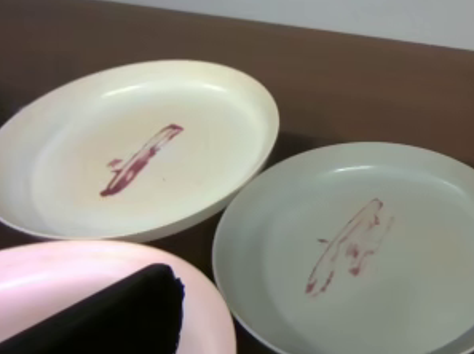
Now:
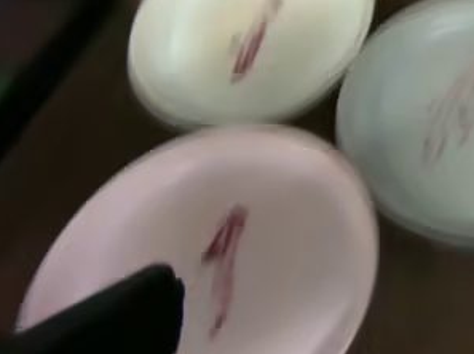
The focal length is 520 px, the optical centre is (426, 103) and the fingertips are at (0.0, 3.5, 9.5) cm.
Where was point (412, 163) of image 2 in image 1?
[294, 293]
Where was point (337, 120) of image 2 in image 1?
[213, 246]
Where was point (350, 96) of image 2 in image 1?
[231, 224]
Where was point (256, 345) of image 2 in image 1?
out of view
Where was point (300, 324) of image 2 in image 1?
out of view
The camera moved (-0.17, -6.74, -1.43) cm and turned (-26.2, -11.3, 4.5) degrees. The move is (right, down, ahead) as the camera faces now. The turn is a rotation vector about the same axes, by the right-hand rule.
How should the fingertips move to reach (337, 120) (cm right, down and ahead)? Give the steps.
Same point in image 1: (213, 246)
Lens distortion: small
Corrected for the turn = (213, 246) rotated by (26.2, 11.3, -4.5) degrees = (332, 13)
Disparity in y = 13 - 120 = -107 px
Pixels from centre = 13 - 103 = -90 px
Depth = (focal length · move down - pixels from centre · move ahead) / disparity = (520 · (-6.74) - (-90) · (-1.43)) / (-107) = (-3504.8 - 128.7) / (-107) = -3633.5 / (-107) = 34.0 cm
Right of the camera = (x - centre x) · depth / focal length = (337 - 426) · 34.0 / 520 = -5.8 cm
Down from the camera = (y - centre y) · depth / focal length = (120 - 103) · 34.0 / 520 = 1.1 cm
From the fingertips = (right, down, depth) - fingertips = (-5.8, 1.1, 34.0) - (0.0, 3.5, 9.5) = (-5.8, -2.4, 24.5) cm
If I closed now, would that point be between the fingertips? no
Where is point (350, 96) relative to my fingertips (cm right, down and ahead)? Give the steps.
Same point in image 1: (231, 224)
Lens distortion: small
Corrected for the turn = (231, 224) rotated by (26.2, 11.3, -4.5) degrees = (344, -8)
Disparity in y = -8 - 96 = -104 px
Pixels from centre = -8 - 103 = -111 px
Depth = (focal length · move down - pixels from centre · move ahead) / disparity = (520 · (-6.74) - (-111) · (-1.43)) / (-104) = (-3504.8 - 158.73) / (-104) = -3663.53 / (-104) = 35.2 cm
Right of the camera = (x - centre x) · depth / focal length = (350 - 426) · 35.2 / 520 = -5.1 cm
Down from the camera = (y - centre y) · depth / focal length = (96 - 103) · 35.2 / 520 = -0.5 cm
From the fingertips = (right, down, depth) - fingertips = (-5.1, -0.5, 35.2) - (0.0, 3.5, 9.5) = (-5.1, -4.0, 25.7) cm
If I closed now, would that point be between the fingertips? no
